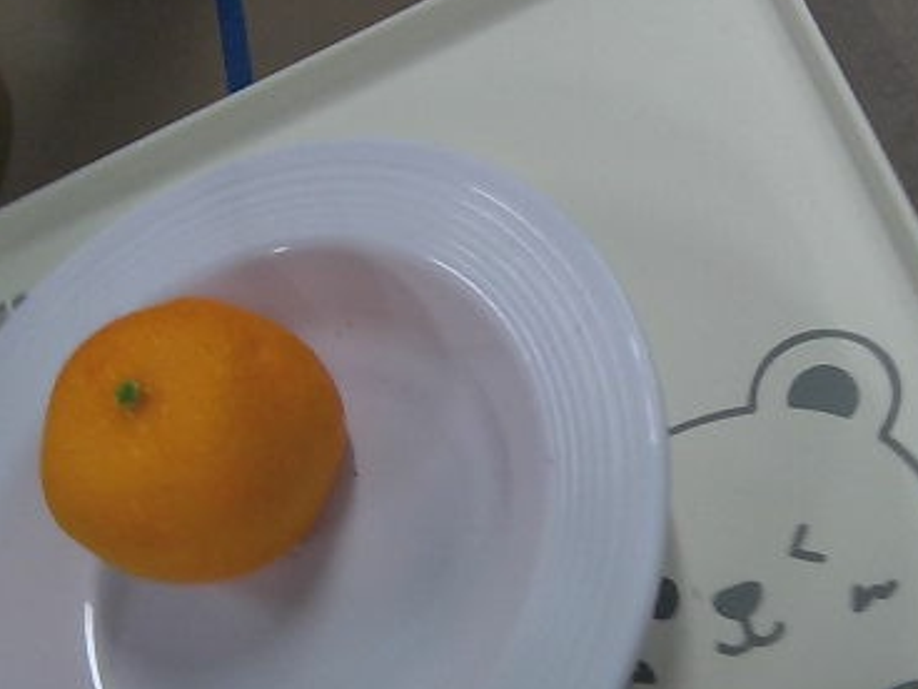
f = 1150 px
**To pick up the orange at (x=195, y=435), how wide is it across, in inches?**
Close to 2.6in.

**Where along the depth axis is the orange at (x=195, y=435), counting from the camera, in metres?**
Its depth is about 0.250m.

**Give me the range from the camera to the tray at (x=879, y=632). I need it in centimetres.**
Its depth is about 24.7cm.

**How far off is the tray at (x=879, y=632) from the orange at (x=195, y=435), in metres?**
~0.154m

